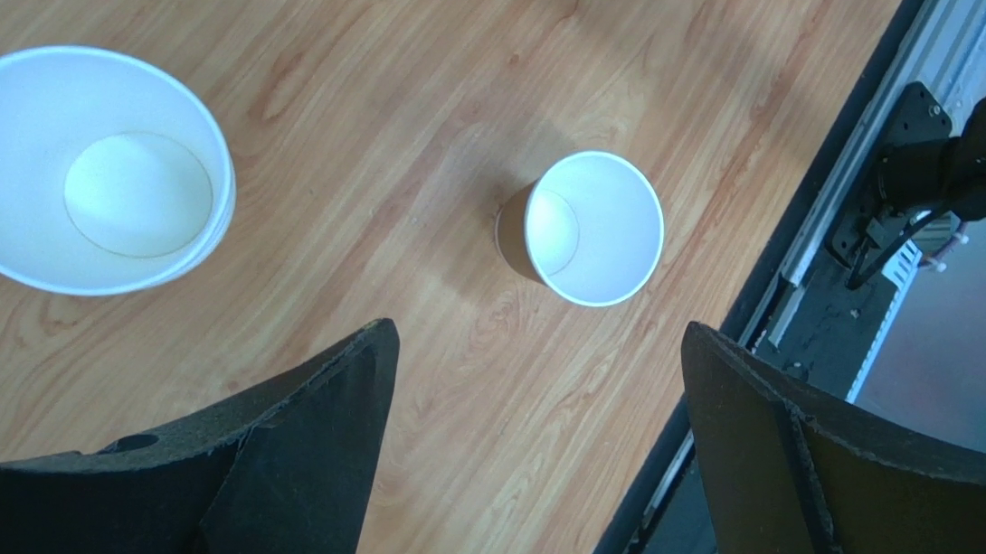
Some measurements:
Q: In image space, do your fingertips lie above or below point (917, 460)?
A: above
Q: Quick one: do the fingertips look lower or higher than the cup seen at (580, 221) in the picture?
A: lower
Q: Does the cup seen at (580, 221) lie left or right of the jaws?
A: right
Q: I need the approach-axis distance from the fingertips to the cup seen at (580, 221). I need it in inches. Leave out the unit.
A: 8.3
